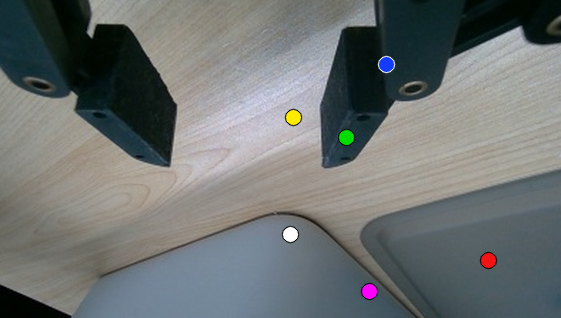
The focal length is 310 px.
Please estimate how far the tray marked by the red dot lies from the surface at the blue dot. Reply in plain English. 19.8 cm or so.
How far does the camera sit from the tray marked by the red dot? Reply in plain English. That's 19.8 cm.
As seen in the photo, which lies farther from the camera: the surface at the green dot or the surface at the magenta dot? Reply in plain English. The more distant is the surface at the magenta dot.
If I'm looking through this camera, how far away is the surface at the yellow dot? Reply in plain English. Its depth is about 15.0 cm.
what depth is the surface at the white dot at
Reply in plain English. 18.5 cm.
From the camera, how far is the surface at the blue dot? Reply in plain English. That's 5.8 cm.
